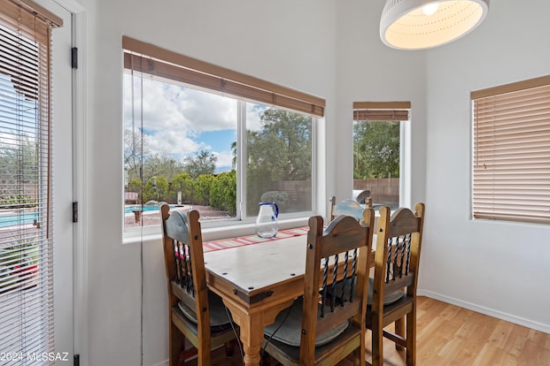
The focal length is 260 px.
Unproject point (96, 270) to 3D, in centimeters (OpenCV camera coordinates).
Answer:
(-93, 46, 137)

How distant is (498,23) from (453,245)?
2.00 meters

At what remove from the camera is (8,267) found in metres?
1.02

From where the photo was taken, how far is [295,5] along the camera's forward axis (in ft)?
7.79

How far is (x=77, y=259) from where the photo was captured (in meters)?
1.30

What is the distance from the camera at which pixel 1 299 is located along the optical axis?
0.99m

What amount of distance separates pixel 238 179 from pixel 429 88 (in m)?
2.14

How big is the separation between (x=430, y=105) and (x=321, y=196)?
1.44 meters

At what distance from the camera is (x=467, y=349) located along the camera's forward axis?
1.83 m

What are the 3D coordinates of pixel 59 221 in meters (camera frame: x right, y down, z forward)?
(-1.02, 0.18, 1.24)

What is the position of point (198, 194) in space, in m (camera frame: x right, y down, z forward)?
(-0.56, 0.08, 1.92)

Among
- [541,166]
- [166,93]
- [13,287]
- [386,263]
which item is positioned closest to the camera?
[13,287]

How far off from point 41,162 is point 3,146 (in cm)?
16

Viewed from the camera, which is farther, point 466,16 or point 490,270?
point 490,270

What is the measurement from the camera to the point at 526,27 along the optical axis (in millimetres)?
2140

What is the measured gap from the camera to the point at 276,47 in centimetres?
223

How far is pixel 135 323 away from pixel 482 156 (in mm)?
3015

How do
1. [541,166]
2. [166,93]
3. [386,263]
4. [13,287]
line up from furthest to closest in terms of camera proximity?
[541,166] → [166,93] → [386,263] → [13,287]

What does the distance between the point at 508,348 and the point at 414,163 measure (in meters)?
1.63

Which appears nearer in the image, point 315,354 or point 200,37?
point 315,354

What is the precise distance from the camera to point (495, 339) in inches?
77.1

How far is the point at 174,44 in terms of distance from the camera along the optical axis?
164cm

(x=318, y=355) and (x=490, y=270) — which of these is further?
(x=490, y=270)
